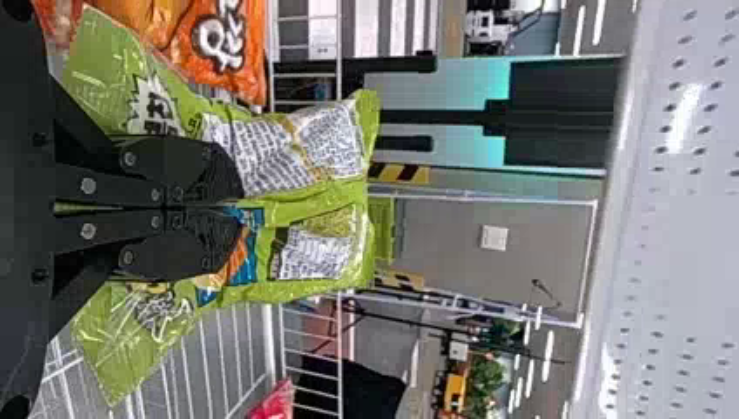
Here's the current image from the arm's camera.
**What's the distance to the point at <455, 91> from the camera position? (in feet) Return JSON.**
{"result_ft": 6.6}

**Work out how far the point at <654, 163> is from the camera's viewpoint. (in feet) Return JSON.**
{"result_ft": 1.0}

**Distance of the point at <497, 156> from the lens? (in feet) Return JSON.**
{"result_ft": 6.4}

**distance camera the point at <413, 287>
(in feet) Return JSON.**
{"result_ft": 7.2}

